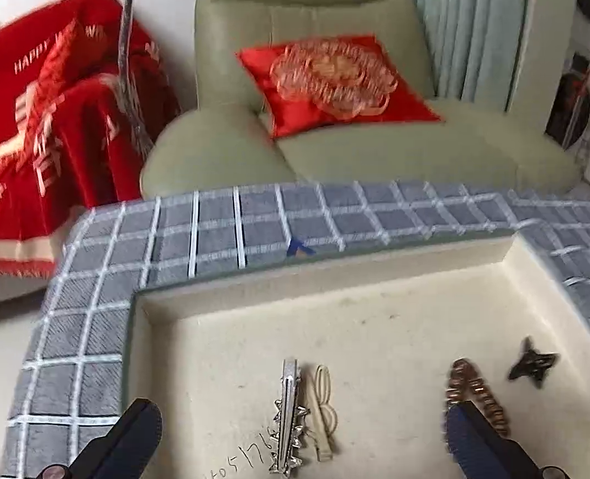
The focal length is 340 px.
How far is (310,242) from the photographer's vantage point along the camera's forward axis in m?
0.277

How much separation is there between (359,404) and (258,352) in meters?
0.067

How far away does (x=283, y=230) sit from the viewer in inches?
11.40

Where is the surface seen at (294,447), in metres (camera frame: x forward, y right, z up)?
(0.144, -0.001, -0.101)

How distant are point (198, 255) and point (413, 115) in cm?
68.0

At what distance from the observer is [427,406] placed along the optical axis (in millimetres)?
161

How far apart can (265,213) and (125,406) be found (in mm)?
207

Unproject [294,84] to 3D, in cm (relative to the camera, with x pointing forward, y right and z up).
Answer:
(74.5, -0.2, 36.7)

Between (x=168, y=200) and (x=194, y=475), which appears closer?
(x=194, y=475)

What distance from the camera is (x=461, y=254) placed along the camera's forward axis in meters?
0.236

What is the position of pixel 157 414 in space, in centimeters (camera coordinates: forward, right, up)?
(9.1, -4.5, -5.4)

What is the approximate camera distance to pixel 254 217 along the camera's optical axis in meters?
0.303

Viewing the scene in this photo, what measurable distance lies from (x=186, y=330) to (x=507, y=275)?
252 mm

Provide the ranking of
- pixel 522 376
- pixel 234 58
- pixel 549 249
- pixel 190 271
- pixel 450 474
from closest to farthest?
pixel 450 474
pixel 522 376
pixel 190 271
pixel 549 249
pixel 234 58

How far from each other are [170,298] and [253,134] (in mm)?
529

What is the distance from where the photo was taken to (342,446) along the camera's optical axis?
0.146 meters

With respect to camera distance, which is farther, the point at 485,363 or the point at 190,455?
the point at 485,363

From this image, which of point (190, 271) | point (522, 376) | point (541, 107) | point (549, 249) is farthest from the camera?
point (541, 107)

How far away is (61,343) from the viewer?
191mm

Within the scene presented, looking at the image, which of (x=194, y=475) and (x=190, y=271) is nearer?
(x=194, y=475)

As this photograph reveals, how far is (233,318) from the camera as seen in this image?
212 mm

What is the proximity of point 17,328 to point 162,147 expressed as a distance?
851 mm

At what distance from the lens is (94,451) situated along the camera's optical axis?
0.209 ft
